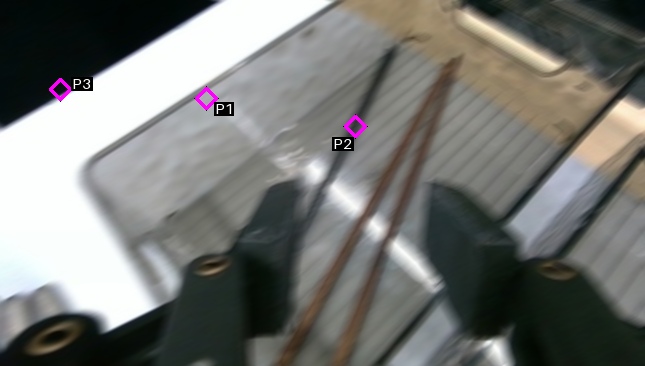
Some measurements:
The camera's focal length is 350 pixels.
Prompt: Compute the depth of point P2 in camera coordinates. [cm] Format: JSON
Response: {"estimate_cm": 25.4}

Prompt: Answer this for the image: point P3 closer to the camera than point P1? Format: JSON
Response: {"estimate": false}

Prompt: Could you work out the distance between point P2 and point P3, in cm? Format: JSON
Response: {"estimate_cm": 28.5}

